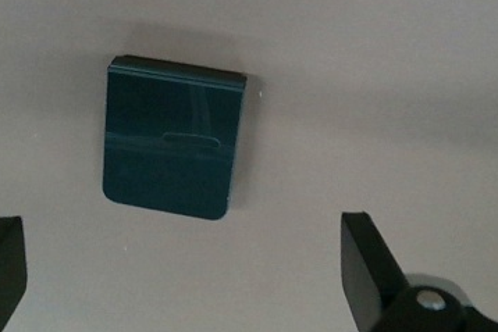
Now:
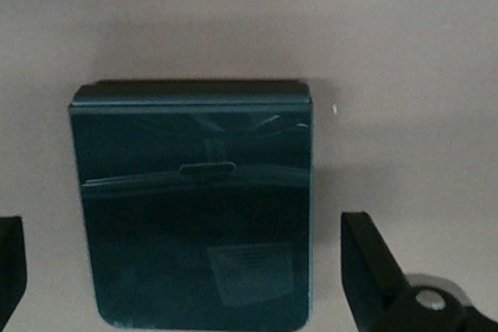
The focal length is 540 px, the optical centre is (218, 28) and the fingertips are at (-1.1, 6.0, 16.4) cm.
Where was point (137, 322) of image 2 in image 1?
[126, 201]
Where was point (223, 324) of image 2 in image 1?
[177, 208]
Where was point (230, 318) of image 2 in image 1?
[181, 206]
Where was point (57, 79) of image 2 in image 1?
[97, 50]
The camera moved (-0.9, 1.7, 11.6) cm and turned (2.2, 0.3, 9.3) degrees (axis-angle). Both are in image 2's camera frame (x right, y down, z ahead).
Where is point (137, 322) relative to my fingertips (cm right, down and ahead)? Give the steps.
In image 1: (126, 201)
Lens distortion: small
With the camera's turn undone = (126, 201) rotated by (-2.2, -0.3, -9.3) degrees = (153, 237)
Parallax in y = 237 - 322 = -85 px
Pixels from centre = 237 - 28 = 209 px
Depth = (focal length * move down - pixels from centre * move ahead) / parallax = (540 * 1.7 - 209 * 11.6) / (-85) = (918 - 2424.4) / (-85) = -1506.4 / (-85) = 17.7 cm
Right of the camera = (x - centre x) * depth / focal length = (137 - 218) * 17.7 / 540 = -2.7 cm
Down from the camera = (y - centre y) * depth / focal length = (322 - 28) * 17.7 / 540 = 9.6 cm
From the fingertips = (right, down, depth) - fingertips = (-2.7, 9.6, 17.7) - (-1.1, 6.0, 16.4) = (-1.6, 3.6, 1.3) cm
Would closing now pinch that exact spot? no
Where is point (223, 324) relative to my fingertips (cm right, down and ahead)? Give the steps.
In image 1: (177, 208)
Lens distortion: small
With the camera's turn undone = (177, 208) rotated by (-2.2, -0.3, -9.3) degrees = (205, 236)
Parallax in y = 236 - 324 = -88 px
Pixels from centre = 236 - 28 = 208 px
Depth = (focal length * move down - pixels from centre * move ahead) / parallax = (540 * 1.7 - 208 * 11.6) / (-88) = (918 - 2412.8) / (-88) = -1494.8 / (-88) = 17.0 cm
Right of the camera = (x - centre x) * depth / focal length = (223 - 218) * 17.0 / 540 = 0.2 cm
Down from the camera = (y - centre y) * depth / focal length = (324 - 28) * 17.0 / 540 = 9.3 cm
From the fingertips = (right, down, depth) - fingertips = (0.2, 9.3, 17.0) - (-1.1, 6.0, 16.4) = (1.3, 3.3, 0.6) cm
Would closing now pinch that exact spot? no
